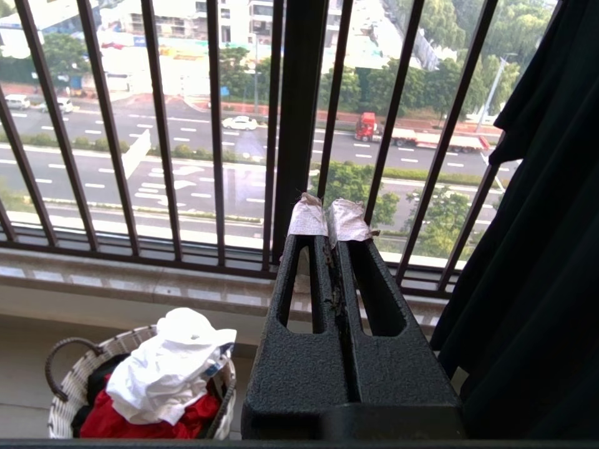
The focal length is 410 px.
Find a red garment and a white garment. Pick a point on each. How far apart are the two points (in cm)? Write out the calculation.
Red garment: at (105, 424), depth ≈ 82.6 cm
White garment: at (161, 376), depth ≈ 78.7 cm
Offset across the image ≈ 17.0 cm
Depth offset = 82.6 − 78.7 = 3.9 cm
Distance = √(offset across the image² + depth offset²) = √(17.0² + 3.9²) = 17.4 cm
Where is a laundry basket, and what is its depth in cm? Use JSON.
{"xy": [69, 391], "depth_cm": 89.5}
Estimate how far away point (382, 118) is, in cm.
86.8
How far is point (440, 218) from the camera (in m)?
1.027
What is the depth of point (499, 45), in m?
0.735
